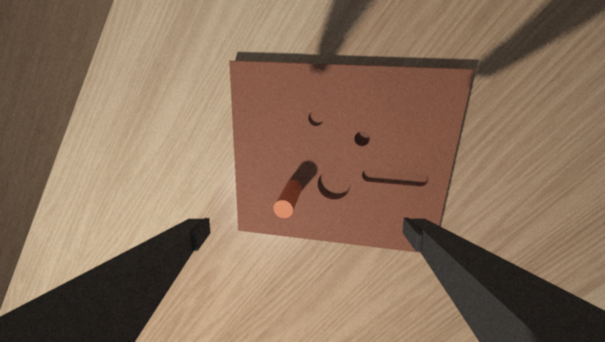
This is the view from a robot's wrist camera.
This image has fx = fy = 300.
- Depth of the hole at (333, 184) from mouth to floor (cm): 0.7
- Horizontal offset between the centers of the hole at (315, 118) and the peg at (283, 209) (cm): 6.0
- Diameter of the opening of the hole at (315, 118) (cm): 1.2
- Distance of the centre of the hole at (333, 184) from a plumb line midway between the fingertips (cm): 2.5
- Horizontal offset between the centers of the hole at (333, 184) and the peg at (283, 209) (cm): 3.3
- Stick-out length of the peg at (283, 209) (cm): 3.8
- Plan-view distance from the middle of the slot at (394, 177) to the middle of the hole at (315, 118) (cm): 7.4
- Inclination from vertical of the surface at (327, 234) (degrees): 90
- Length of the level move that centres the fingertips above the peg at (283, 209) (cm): 4.0
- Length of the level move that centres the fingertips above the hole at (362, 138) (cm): 2.9
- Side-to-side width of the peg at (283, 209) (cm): 1.4
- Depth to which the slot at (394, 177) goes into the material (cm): 0.5
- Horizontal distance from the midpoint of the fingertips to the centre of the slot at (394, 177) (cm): 5.4
